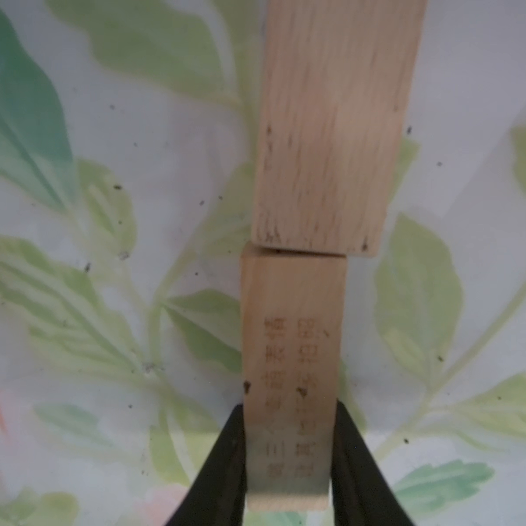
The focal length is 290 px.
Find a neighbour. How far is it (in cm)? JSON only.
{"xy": [330, 128], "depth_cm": 5.9}
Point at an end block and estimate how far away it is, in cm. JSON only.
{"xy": [292, 346], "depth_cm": 7.2}
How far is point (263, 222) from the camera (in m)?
0.064
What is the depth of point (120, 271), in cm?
8.2
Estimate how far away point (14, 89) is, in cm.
7.0
